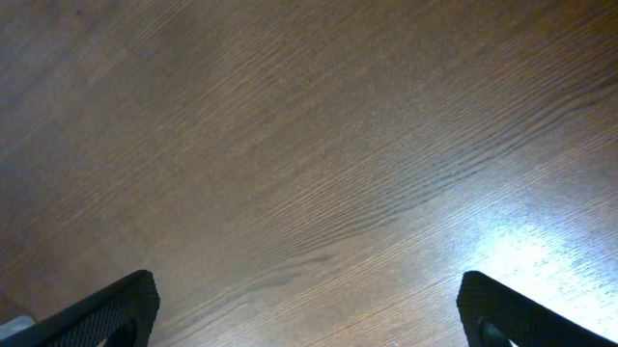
What depth would a depth sensor at the camera report for the spot at pixel (513, 78)? Answer: 10.5 inches
Which of the spot at pixel (105, 329) or the spot at pixel (244, 142) is the shorter distance from the camera? Answer: the spot at pixel (105, 329)
What's the camera's distance to the spot at pixel (54, 232)? Answer: 13.6 inches
Compute the depth of the spot at pixel (407, 214) in camera coordinates. Answer: 11.6 inches
Calculate the distance from the spot at pixel (105, 329) to the spot at pixel (244, 142). Answer: 9.5 inches
How far back is the spot at pixel (191, 244) relative to the spot at pixel (513, 149), as seen by the camera? Answer: 2.1 inches
